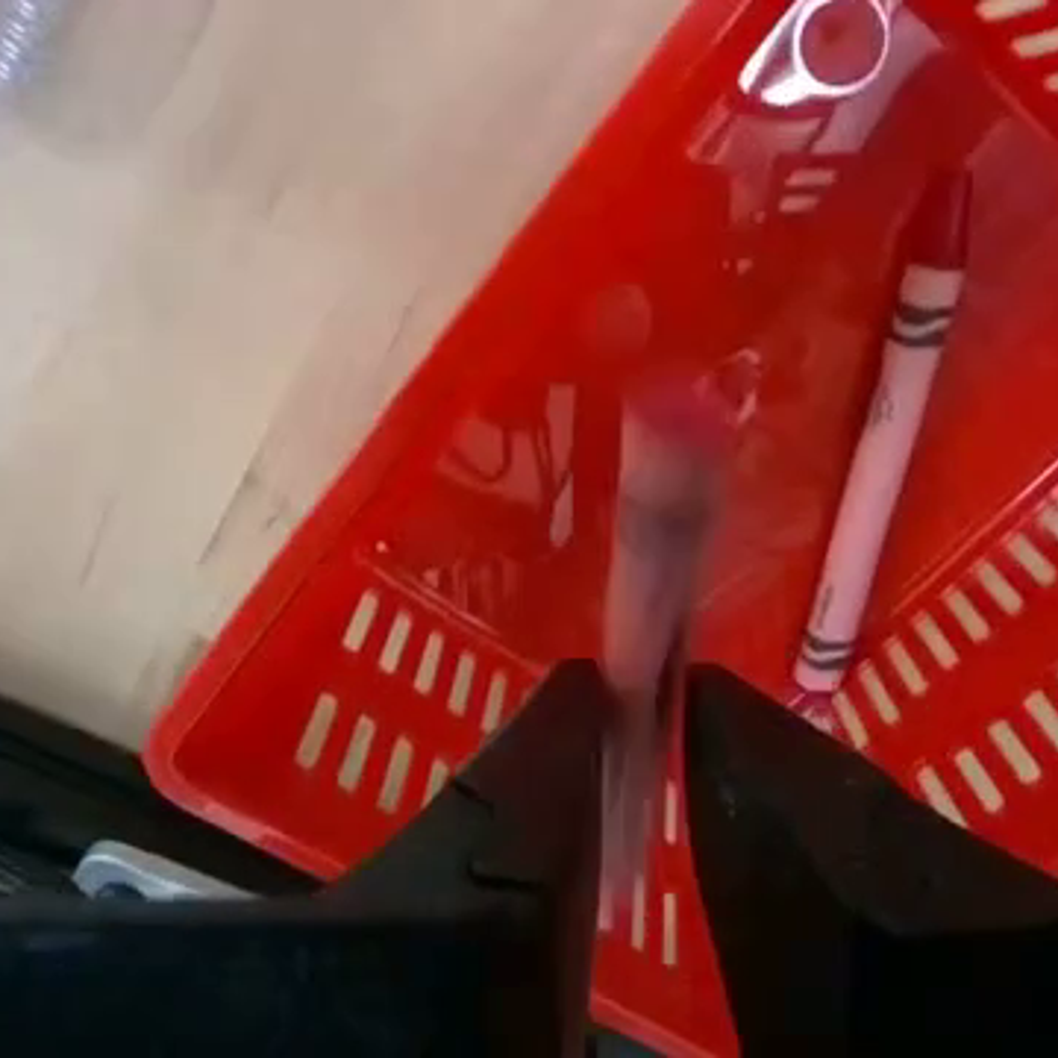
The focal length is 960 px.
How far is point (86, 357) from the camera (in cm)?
15.5
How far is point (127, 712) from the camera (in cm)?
18.8
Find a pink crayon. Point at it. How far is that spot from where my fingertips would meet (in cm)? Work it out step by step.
Where the fingertips would meet: pixel (646, 704), depth ≈ 11.0 cm
Pink crayon: pixel (938, 230), depth ≈ 14.1 cm
Forward = object depth − fingertip depth = 14.1 − 11.0 = 3.1 cm
Right of the fingertips ≈ 4.7 cm
Down from the fingertips ≈ -6.5 cm
Total distance = √(forward² + right² + down²) = √(3.1² + 4.7² + (-6.5)²) = 8.6 cm
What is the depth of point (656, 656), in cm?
10.2
